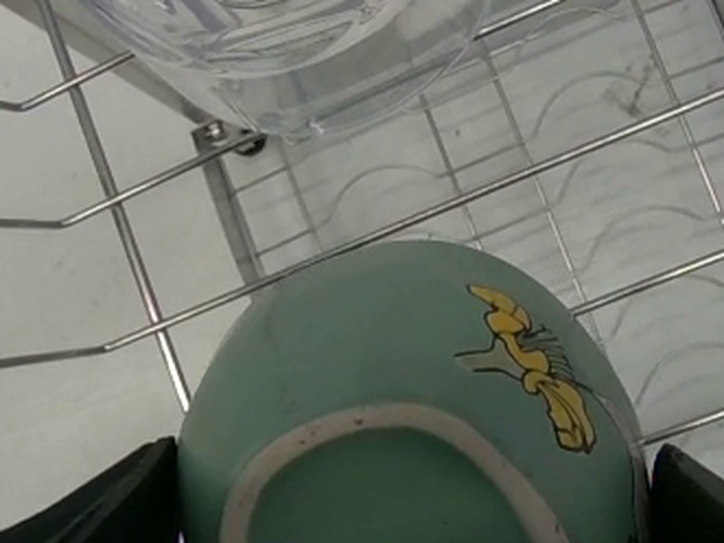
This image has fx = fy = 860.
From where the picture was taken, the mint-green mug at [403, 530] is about 0.11 metres away.
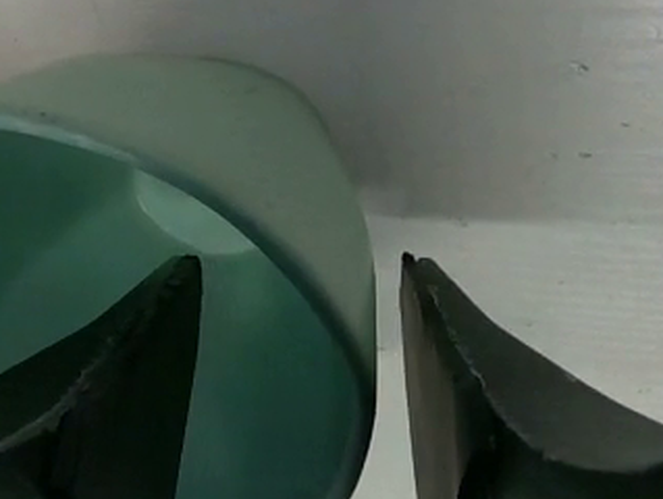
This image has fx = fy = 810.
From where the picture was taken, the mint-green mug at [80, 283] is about 0.16 metres away.
